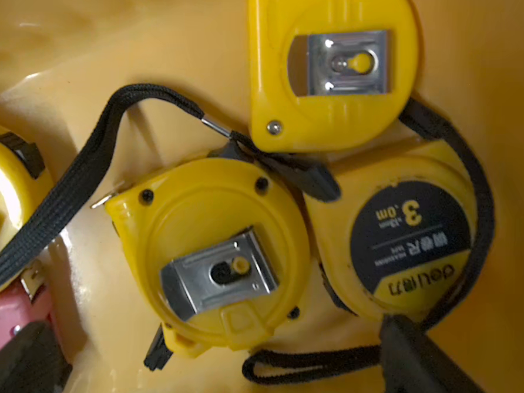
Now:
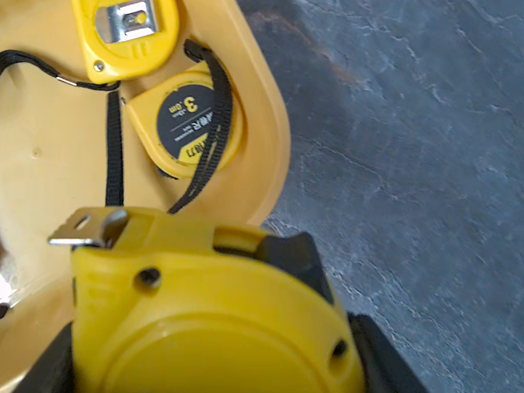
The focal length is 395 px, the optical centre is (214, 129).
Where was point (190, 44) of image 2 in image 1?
[419, 111]
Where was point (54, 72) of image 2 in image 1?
[197, 111]
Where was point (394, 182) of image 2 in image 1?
out of view
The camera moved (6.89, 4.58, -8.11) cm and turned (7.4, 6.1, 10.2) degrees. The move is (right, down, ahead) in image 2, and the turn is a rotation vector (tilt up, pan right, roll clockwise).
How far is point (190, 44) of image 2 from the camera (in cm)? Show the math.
In image 1: (419, 111)
Lens distortion: small, but non-square pixels can throw off triangulation
Estimated depth ~ 22.8 cm
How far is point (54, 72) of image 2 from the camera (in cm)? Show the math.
In image 1: (197, 111)
Lens distortion: small
Without the rotation = (197, 111) rotated by (-7.4, -6.1, -10.2) degrees = (156, 169)
Parallax in x = 156 - 54 = 102 px
Pixels from centre = 156 - 214 = -58 px
Depth = (focal length * move right - pixels from centre * move ahead) / parallax = (395 * 6.89 - (-58) * (-8.11)) / 102 = (2721.55 - 470.38) / 102 = 2251.17 / 102 = 22.1 cm
